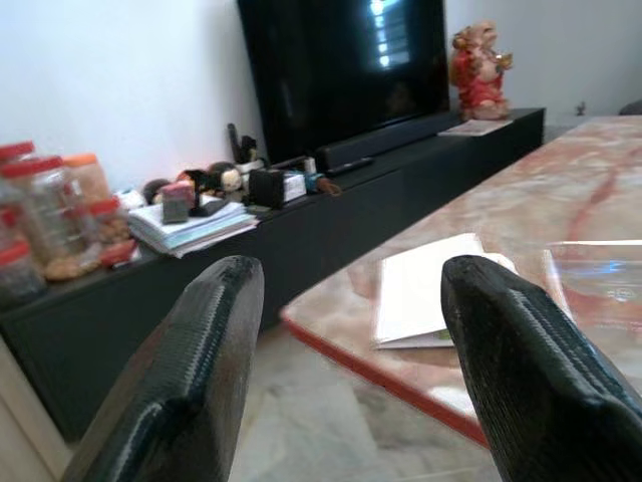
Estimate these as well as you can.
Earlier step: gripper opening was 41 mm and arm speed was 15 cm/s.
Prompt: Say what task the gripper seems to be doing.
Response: Reaching toward the folded white paper

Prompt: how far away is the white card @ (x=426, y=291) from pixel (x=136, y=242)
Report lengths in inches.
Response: 36.1 in

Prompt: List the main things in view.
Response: Television, soundbar, black cabinet, red-lidded jars, stack of papers, red figurine, marble-patterned table, folded white paper, clear plastic item

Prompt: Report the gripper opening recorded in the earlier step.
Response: The gripper opening was 41 mm.

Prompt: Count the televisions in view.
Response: There is one television.

